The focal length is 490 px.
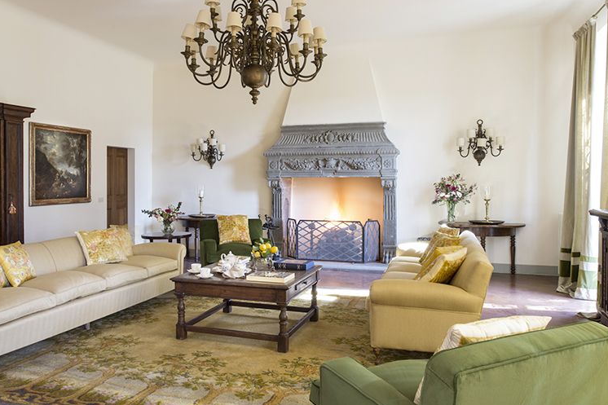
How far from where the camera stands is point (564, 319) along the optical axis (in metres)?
4.89

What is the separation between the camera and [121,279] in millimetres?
4638

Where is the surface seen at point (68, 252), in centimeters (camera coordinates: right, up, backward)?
(-239, -50, -487)

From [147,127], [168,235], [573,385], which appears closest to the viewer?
[573,385]

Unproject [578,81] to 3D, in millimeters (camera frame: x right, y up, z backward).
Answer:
(3199, 1428, -5928)

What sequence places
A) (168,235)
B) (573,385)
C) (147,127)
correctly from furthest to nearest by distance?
1. (147,127)
2. (168,235)
3. (573,385)

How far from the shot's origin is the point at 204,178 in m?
8.64

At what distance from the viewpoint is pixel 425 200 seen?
25.0 ft

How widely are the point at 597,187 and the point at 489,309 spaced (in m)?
1.88

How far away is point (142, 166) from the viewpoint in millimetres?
8651

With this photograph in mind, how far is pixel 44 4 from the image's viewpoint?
574 centimetres

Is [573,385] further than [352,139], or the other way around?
[352,139]

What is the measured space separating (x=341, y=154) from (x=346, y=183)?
0.69 metres

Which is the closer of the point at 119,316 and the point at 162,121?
the point at 119,316

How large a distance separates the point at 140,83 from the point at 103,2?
2.88 metres

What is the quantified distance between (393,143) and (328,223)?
5.30 feet

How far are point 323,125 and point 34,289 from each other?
5028 millimetres

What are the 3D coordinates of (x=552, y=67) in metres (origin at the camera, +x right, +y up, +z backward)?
(3.42, 1.88, -6.98)

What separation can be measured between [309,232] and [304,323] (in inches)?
141

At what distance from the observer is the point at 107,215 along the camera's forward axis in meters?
8.06

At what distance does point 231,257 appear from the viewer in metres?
4.53

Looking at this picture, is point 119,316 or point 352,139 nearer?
point 119,316

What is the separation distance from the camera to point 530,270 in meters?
7.23
